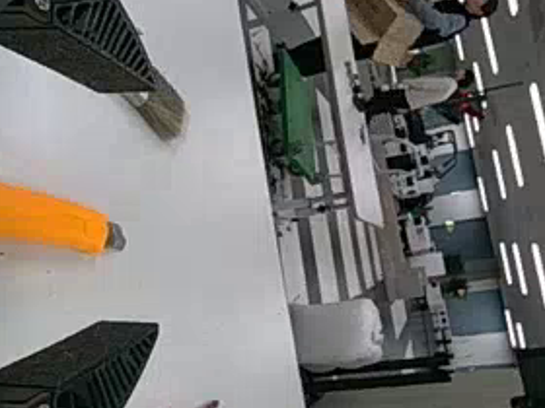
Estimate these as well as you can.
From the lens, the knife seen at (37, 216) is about 9.9 in away.
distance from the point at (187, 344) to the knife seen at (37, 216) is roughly 7.7 in
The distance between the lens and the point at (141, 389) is 12.9 in.
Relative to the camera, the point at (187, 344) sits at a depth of 15.5 in.
